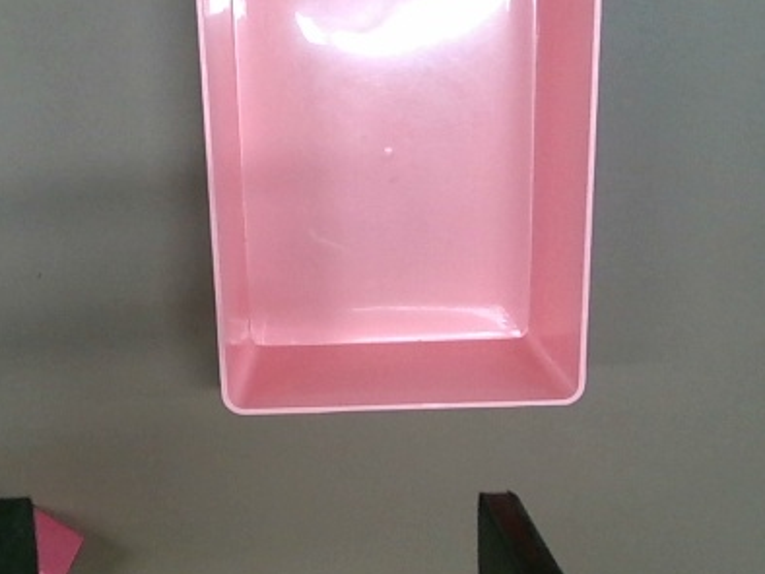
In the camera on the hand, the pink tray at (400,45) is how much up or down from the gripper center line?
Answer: up by 14.9 cm
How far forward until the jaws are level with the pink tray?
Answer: around 39.7 cm
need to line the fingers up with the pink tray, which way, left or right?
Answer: right
